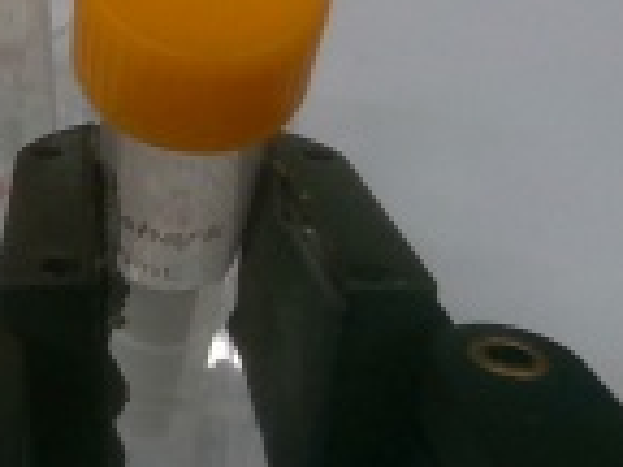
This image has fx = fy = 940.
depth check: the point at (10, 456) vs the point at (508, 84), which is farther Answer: The point at (508, 84)
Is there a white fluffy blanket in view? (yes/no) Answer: No
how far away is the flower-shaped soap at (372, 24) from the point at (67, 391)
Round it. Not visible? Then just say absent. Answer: absent
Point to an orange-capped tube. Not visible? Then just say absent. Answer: (196, 75)
